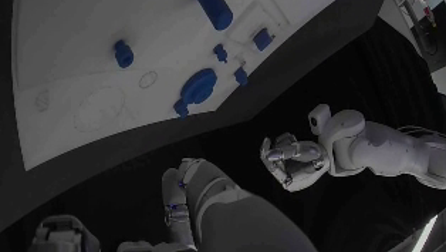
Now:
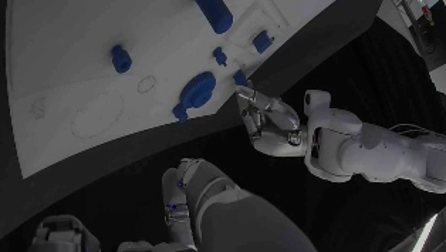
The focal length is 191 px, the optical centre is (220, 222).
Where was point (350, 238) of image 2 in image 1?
[349, 237]
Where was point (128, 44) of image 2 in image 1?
[131, 40]
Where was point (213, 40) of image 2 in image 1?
[214, 37]
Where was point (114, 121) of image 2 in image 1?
[115, 116]
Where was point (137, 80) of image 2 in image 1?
[138, 75]
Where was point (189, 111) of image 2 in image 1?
[190, 107]
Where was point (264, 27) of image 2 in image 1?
[265, 25]
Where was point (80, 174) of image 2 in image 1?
[81, 168]
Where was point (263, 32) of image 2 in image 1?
[263, 29]
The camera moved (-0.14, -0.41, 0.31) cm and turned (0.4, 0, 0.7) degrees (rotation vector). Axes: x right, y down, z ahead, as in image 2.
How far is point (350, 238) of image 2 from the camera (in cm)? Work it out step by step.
In image 1: (349, 237)
Lens distortion: too large to triangulate
Depth: about 101.1 cm
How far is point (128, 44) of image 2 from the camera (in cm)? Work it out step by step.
In image 1: (131, 40)
Lens distortion: too large to triangulate
Depth: about 11.3 cm
